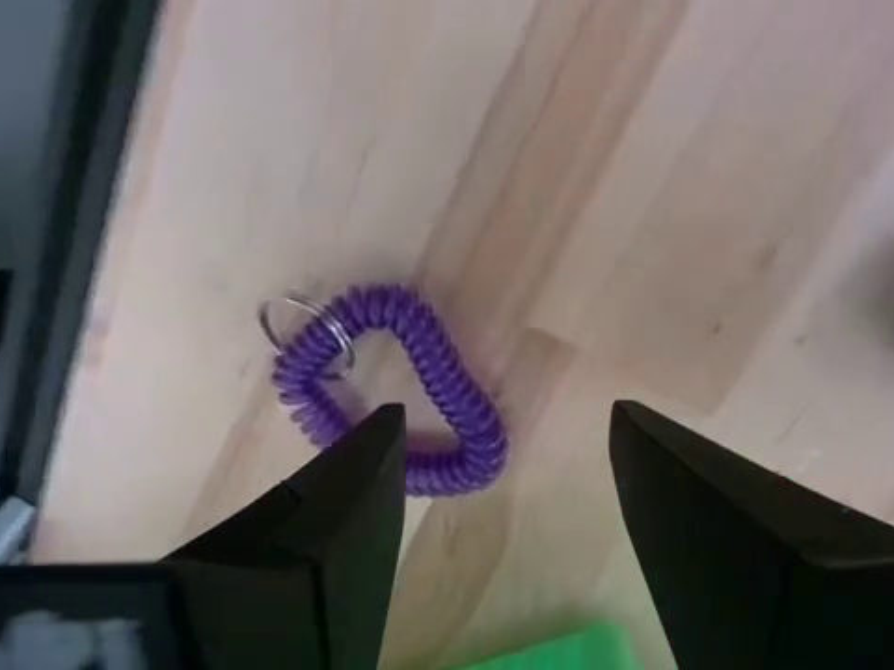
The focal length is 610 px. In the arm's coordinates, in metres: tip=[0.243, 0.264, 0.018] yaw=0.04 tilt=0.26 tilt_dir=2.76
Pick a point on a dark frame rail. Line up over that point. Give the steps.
Dark frame rail: at (73, 242)
Spot straight below the gripper: (537, 388)
Offset right in the image ≈ -0.109 m
Offset up in the image ≈ 0.030 m
Image right, in the arm's axes = (cos(yaw), sin(yaw)) = (cos(0.04), sin(0.04)) = (0.999, 0.040)
Image up, in the arm's axes = (-sin(yaw), cos(yaw)) = (-0.040, 0.999)
Move = offset right · image right + offset up · image up = -0.109 · (0.999, 0.040) + 0.030 · (-0.040, 0.999) = (-0.110, 0.026) m
Target = tip + move = (0.243, 0.264) + (-0.110, 0.026) = (0.133, 0.290) m
Length of the move = √((-0.110)² + 0.026²) = 0.113 m
Lined up to begin with (within 0.02 m)? 0.113 ≥ 0.02, so no
